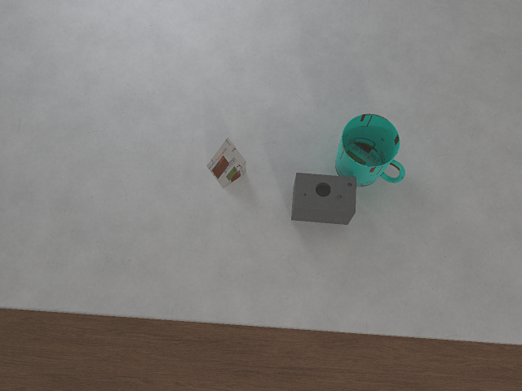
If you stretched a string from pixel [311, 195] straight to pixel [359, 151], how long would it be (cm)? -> 16.1 cm
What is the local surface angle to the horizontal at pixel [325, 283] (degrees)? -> 0°
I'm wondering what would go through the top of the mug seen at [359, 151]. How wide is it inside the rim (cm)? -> 9.1 cm
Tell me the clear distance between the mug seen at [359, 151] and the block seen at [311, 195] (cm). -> 0.9 cm
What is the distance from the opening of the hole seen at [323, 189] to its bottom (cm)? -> 2.0 cm
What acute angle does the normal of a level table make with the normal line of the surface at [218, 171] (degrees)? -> 50°
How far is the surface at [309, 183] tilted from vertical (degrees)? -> 90°
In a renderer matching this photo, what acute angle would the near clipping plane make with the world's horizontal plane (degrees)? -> 18°
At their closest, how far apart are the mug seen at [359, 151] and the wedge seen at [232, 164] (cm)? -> 15.6 cm
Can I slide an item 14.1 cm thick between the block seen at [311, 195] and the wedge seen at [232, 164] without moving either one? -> nope
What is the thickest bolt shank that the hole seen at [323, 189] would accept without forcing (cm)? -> 2.5 cm
